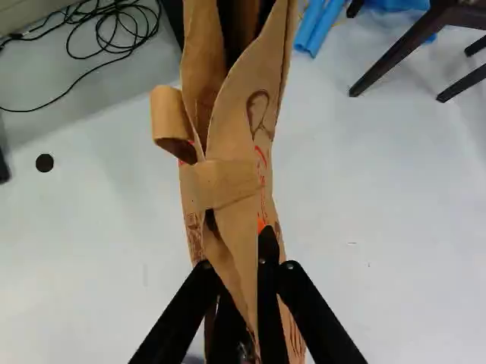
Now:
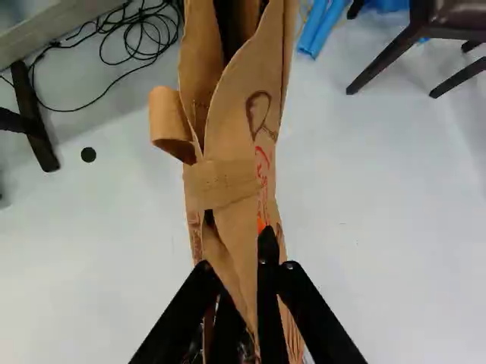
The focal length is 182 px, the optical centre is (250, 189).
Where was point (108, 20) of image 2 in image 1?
[78, 10]
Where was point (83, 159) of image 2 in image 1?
[38, 168]
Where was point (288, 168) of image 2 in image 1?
[286, 179]
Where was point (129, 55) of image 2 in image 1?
[100, 48]
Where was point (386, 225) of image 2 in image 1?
[398, 244]
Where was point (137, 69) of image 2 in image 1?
[108, 63]
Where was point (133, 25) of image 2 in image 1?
[107, 16]
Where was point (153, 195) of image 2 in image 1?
[123, 212]
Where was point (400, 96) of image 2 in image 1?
[406, 100]
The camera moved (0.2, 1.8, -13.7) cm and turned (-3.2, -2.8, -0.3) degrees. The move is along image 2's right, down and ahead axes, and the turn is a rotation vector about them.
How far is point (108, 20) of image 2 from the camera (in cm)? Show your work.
Match in image 1: (78, 10)
Lens distortion: too large to triangulate
Estimated depth ≈ 86.9 cm
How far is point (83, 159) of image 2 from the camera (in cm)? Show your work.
Match in image 1: (38, 168)
Lens distortion: too large to triangulate
Estimated depth ≈ 87.1 cm
